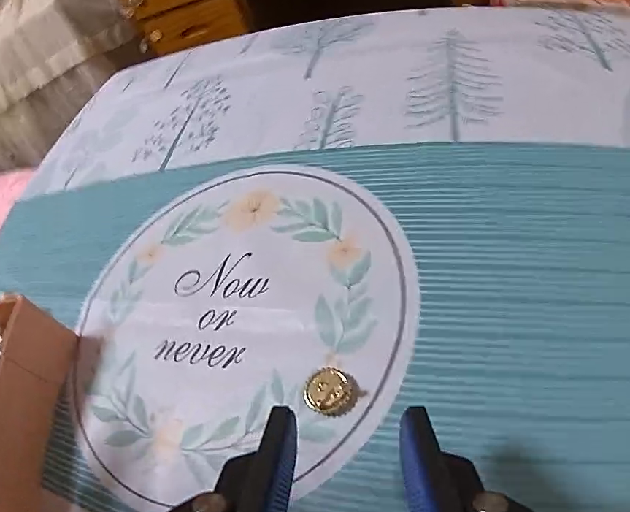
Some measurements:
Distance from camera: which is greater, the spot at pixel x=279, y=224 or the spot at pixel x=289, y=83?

The spot at pixel x=289, y=83

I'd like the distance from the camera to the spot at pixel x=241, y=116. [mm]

326 millimeters

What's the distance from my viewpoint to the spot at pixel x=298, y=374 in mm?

187 millimeters

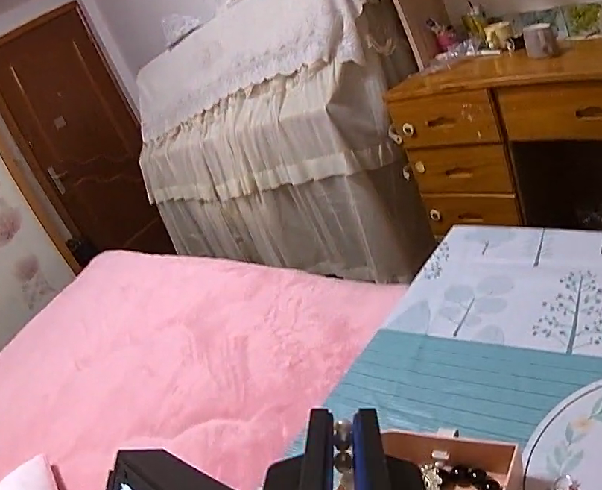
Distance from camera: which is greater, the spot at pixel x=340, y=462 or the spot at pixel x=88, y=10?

The spot at pixel x=88, y=10

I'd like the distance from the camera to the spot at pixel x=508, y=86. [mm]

999 millimeters

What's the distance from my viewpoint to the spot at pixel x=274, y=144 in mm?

1557 millimeters

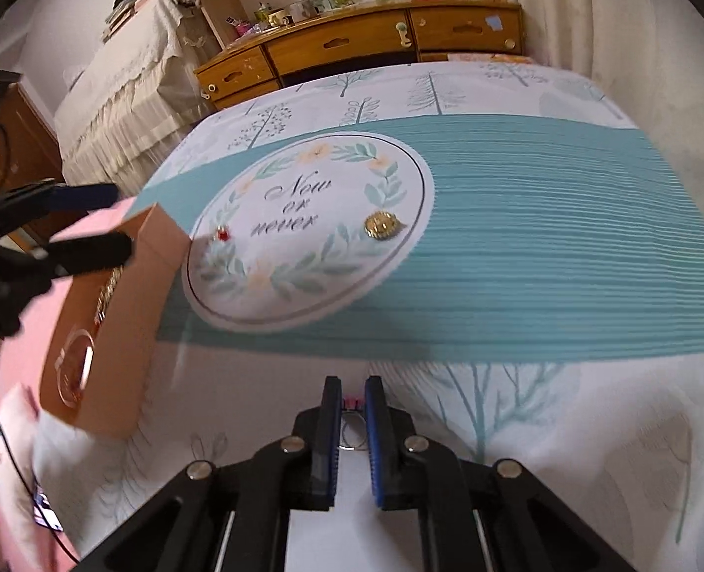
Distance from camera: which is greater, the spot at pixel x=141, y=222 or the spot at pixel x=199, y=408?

The spot at pixel x=141, y=222

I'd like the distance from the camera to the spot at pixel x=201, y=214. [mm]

258 millimeters

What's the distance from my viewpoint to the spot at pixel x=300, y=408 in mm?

133 millimeters

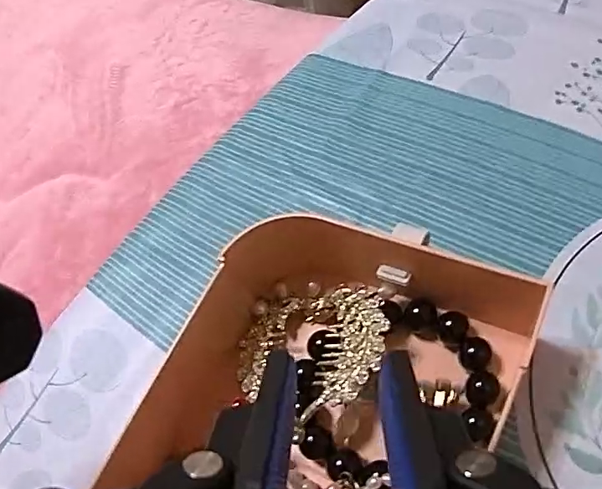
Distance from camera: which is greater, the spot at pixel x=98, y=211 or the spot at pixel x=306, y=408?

The spot at pixel x=98, y=211

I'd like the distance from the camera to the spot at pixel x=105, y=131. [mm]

592 millimeters

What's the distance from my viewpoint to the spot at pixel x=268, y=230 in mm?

224 millimeters

